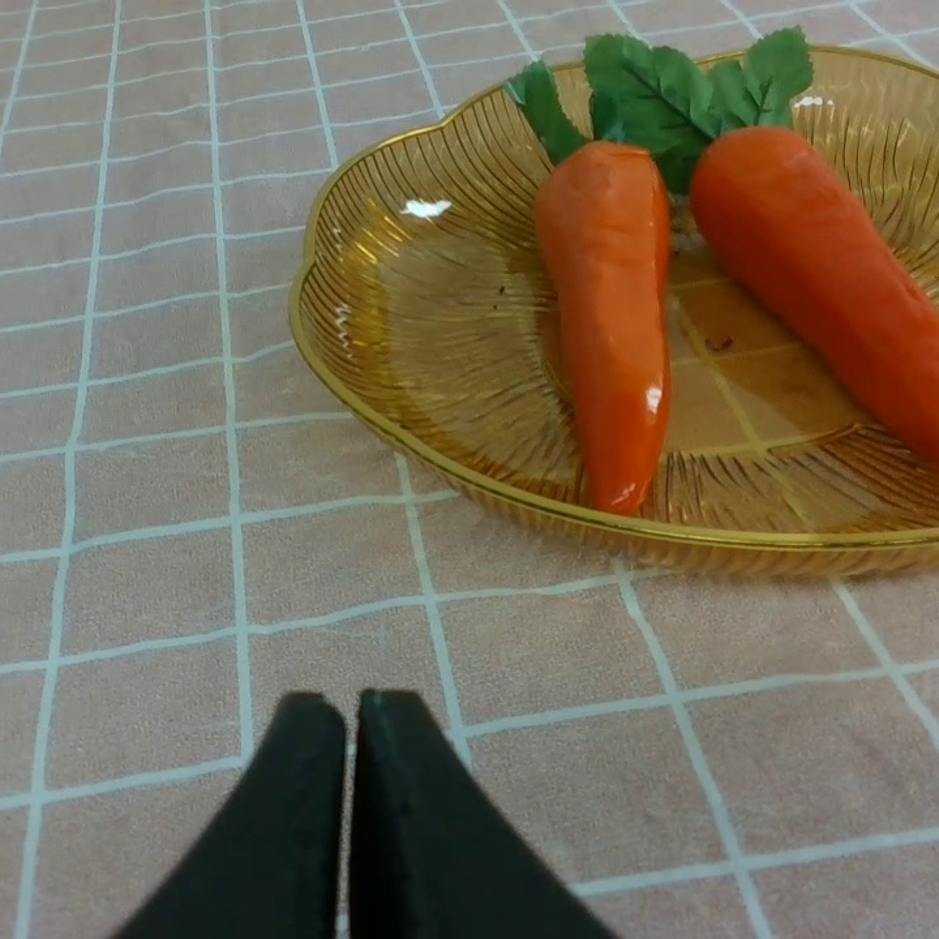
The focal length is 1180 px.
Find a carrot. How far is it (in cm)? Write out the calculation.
Pixel: (603, 200)
Endpoints: (556, 293), (667, 273)
Size in the image = sqrt((667 - 556)**2 + (293 - 273)**2) = 113 px
Physical size ~ 3.1 cm
Depth = focal length * physical size / size in the image = 1180 * 3.1 / 113 = 32.4 cm
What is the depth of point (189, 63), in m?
0.566
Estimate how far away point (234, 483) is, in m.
0.334
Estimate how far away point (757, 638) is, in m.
0.271
